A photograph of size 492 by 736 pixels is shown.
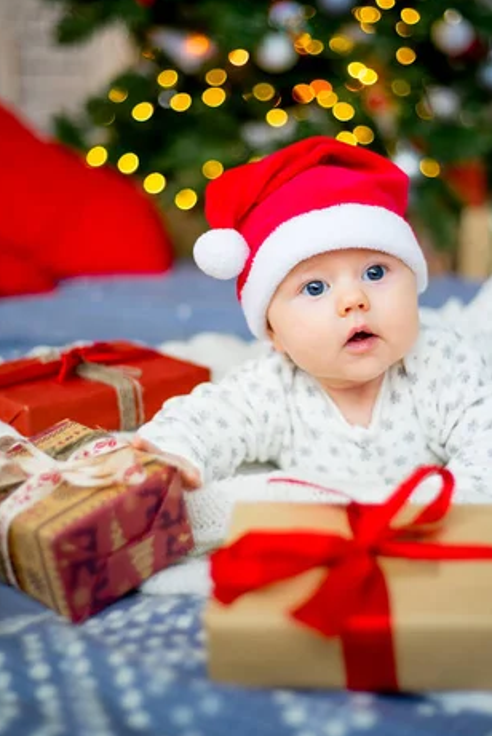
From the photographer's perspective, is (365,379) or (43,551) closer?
(43,551)

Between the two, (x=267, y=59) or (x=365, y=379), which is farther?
(x=267, y=59)

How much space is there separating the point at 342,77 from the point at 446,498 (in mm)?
1871

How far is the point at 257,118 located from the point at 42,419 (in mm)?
1591

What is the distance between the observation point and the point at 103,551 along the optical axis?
2.47 ft

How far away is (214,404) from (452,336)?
299mm

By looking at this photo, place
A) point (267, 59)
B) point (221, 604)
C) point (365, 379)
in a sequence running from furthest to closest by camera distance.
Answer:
point (267, 59)
point (365, 379)
point (221, 604)

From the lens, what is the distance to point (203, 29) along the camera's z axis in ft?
8.06

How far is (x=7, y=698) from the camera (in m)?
0.71

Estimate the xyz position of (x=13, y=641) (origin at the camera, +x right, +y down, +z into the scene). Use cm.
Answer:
(-19, 22, 74)

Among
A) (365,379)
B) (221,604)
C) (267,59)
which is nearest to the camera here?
(221,604)

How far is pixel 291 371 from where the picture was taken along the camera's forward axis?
42.2 inches

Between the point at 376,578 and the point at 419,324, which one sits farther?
the point at 419,324

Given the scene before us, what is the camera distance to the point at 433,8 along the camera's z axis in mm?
2256

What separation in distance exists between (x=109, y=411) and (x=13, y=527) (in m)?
0.40

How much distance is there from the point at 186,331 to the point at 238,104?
0.95 m

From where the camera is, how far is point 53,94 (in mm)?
2972

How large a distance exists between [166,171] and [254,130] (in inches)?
11.6

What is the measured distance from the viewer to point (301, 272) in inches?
37.4

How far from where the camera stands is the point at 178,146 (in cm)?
230

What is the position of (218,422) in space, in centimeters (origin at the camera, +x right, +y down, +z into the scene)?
(-3, 6, 100)

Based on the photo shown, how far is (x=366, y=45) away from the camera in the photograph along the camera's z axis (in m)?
2.29

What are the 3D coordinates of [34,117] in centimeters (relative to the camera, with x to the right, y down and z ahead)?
(-69, -82, 296)
